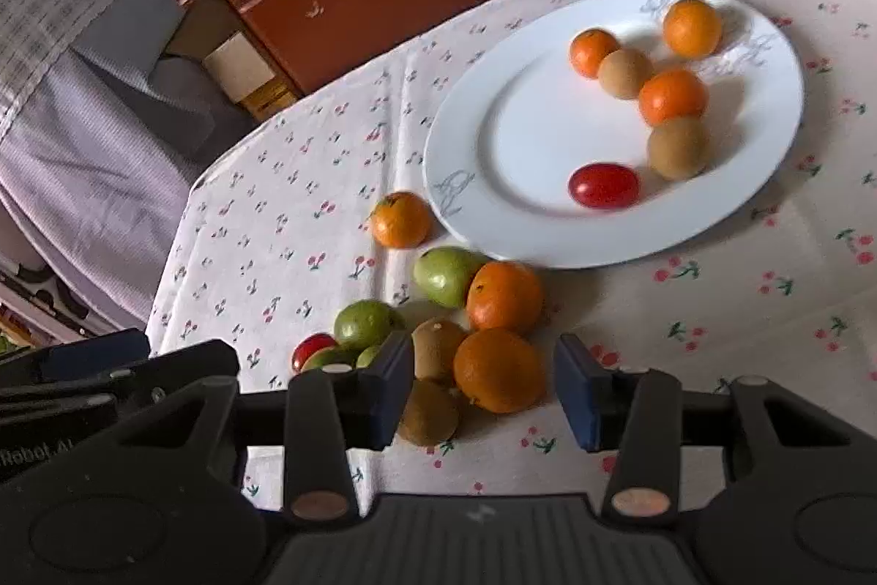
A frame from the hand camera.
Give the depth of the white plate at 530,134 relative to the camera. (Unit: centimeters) It's 29.4 cm away.
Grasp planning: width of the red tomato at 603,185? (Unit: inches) Approximately 0.8 in.
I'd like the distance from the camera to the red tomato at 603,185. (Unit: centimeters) 22.7 cm from the camera.
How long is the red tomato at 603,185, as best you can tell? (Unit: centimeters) Looks like 3.2 cm.
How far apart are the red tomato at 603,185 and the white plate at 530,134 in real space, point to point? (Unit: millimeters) ~78 mm
